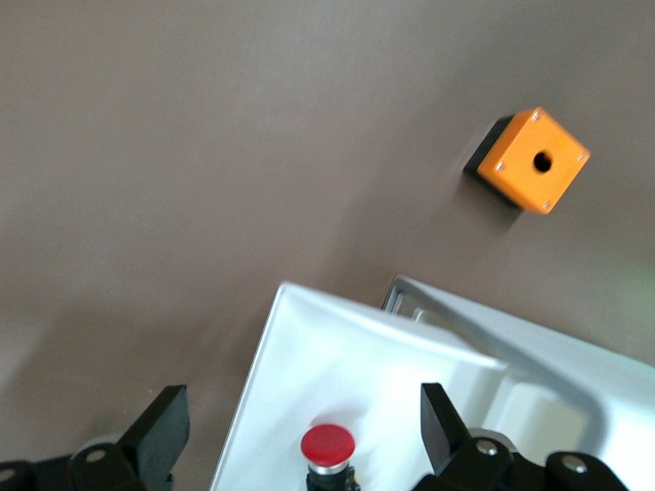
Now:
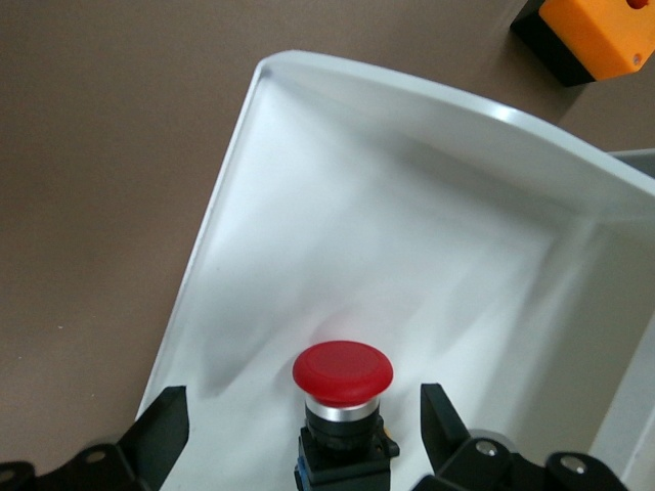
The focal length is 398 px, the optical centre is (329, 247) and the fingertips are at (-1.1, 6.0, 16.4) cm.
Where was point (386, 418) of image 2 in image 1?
[357, 468]
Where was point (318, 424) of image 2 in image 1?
[314, 476]
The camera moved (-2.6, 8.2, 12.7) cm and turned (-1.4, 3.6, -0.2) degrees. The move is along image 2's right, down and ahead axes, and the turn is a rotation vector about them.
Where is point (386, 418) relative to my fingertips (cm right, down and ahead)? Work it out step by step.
Same point in image 1: (357, 468)
Lens distortion: small
Without the rotation = (357, 468) rotated by (1.4, -3.6, 0.2) degrees = (331, 455)
Disparity in x = 331 - 386 = -55 px
Pixels from centre = 331 - 329 = 2 px
Depth = (focal length * move right - pixels from centre * move ahead) / disparity = (398 * (-2.6) - 2 * 12.7) / (-55) = (-1034.8 - 25.4) / (-55) = -1060.2 / (-55) = 19.3 cm
Right of the camera = (x - centre x) * depth / focal length = (386 - 329) * 19.3 / 398 = 2.8 cm
Down from the camera = (y - centre y) * depth / focal length = (418 - 247) * 19.3 / 398 = 8.3 cm
Offset = (right, down, depth) - fingertips = (2.8, 8.3, 19.3) - (-1.1, 6.0, 16.4) = (3.9, 2.3, 2.9) cm
If I closed now, would that point be between the fingertips? no
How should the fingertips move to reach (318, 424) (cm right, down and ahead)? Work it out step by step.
Same point in image 1: (314, 476)
Lens distortion: too large to triangulate
Depth: about 15.3 cm
Right of the camera = (x - centre x) * depth / focal length = (318 - 329) * 15.3 / 398 = -0.4 cm
Down from the camera = (y - centre y) * depth / focal length = (424 - 247) * 15.3 / 398 = 6.8 cm
Offset = (right, down, depth) - fingertips = (-0.4, 6.8, 15.3) - (-1.1, 6.0, 16.4) = (0.7, 0.8, -1.1) cm
If I closed now, would that point be between the fingertips? yes
